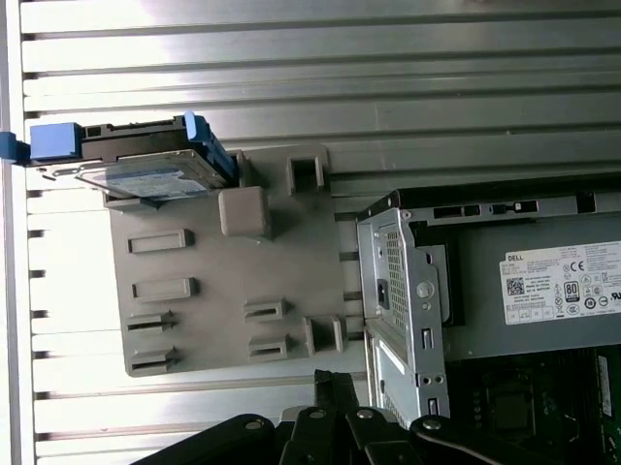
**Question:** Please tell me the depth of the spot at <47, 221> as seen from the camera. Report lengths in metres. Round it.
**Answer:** 0.38 m.

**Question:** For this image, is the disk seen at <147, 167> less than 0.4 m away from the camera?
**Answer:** Yes.

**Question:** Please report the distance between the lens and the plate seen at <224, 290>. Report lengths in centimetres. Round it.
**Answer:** 37 cm.

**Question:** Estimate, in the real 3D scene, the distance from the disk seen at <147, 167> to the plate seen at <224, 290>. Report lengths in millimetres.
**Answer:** 158 mm.

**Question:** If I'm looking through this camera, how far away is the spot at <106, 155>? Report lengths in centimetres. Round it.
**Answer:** 23 cm.

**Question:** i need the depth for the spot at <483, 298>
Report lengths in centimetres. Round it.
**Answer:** 22 cm.

